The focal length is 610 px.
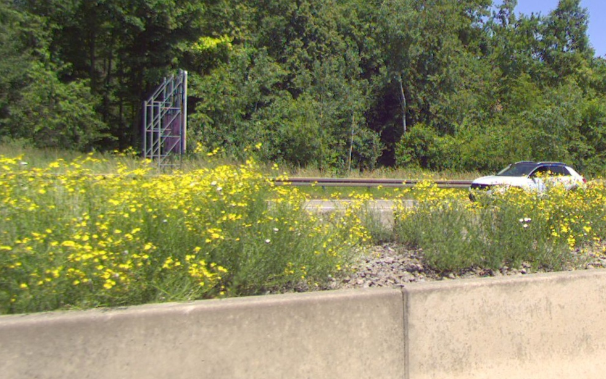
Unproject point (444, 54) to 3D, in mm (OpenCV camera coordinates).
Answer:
(9462, -8713, 39526)

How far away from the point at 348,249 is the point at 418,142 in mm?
35891

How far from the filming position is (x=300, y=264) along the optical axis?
4.04 meters

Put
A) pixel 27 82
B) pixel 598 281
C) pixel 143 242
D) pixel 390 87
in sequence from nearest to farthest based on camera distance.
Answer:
pixel 143 242, pixel 598 281, pixel 27 82, pixel 390 87

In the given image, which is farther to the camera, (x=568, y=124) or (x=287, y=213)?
(x=568, y=124)

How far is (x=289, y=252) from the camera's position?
12.5ft

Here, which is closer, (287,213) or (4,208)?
(4,208)

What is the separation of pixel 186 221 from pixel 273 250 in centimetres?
53

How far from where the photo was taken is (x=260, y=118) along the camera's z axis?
119 feet

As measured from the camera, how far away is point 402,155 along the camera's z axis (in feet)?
123

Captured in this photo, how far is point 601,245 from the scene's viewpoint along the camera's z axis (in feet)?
17.8

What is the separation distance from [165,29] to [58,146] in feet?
35.6

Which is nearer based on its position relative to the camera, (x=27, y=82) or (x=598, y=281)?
(x=598, y=281)

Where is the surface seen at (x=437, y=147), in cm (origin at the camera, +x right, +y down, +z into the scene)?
(854, -257, 3765)

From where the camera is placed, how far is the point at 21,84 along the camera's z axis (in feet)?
104

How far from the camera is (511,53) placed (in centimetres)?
5104

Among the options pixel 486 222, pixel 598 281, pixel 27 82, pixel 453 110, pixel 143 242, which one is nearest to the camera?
pixel 143 242

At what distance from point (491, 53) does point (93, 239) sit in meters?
48.2

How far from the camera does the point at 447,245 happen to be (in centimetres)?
444

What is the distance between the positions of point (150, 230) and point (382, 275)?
166 centimetres

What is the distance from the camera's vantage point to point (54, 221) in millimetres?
3424

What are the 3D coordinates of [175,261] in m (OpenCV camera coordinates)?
(-0.60, 0.33, 3.05)

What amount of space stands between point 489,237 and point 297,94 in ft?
97.4
